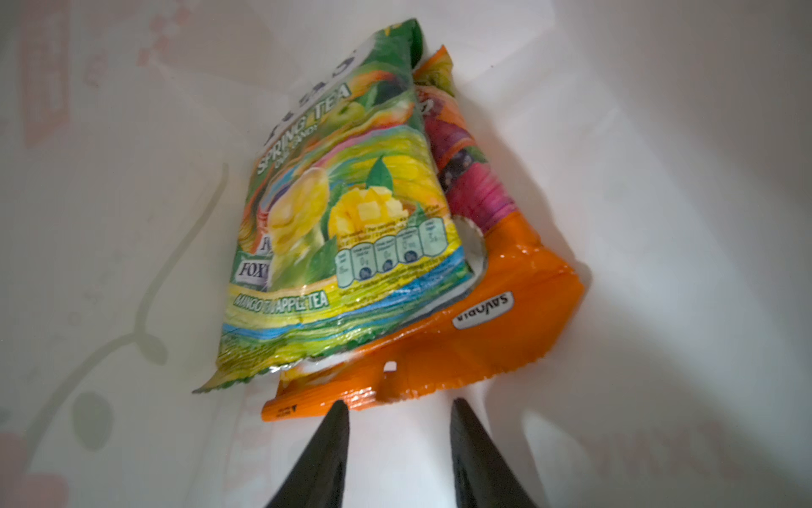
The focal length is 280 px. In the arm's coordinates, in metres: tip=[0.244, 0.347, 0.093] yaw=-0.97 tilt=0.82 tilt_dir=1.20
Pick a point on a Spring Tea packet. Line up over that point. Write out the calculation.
Spring Tea packet: at (351, 251)
Where the gripper would land: (427, 395)
Error right in the image ≈ -0.025 m
Error up in the image ≈ 0.055 m
Image right, in the arm's axes = (cos(yaw), sin(yaw)) = (cos(-0.97), sin(-0.97)) = (0.565, -0.825)
Image up, in the arm's axes = (-sin(yaw), cos(yaw)) = (0.825, 0.565)
Move = error right · image right + error up · image up = -0.025 · (0.565, -0.825) + 0.055 · (0.825, 0.565) = (0.031, 0.052) m
Goal = tip + move = (0.244, 0.347) + (0.031, 0.052) = (0.275, 0.399) m
Distance to move = √(0.031² + 0.052²) = 0.061 m
Already lined up (within 0.02 m)? 0.061 ≥ 0.02, so no
